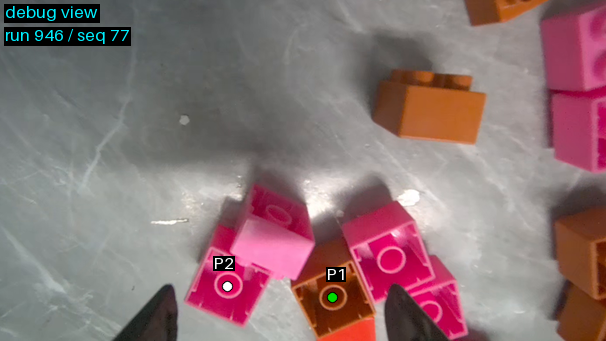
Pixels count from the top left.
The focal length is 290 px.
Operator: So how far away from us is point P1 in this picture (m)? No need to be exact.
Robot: about 0.15 m
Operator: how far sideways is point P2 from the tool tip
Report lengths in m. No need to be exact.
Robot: 0.03 m to the left
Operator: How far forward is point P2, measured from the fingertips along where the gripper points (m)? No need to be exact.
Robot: about 0.03 m
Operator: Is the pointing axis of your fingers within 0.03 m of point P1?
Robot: no
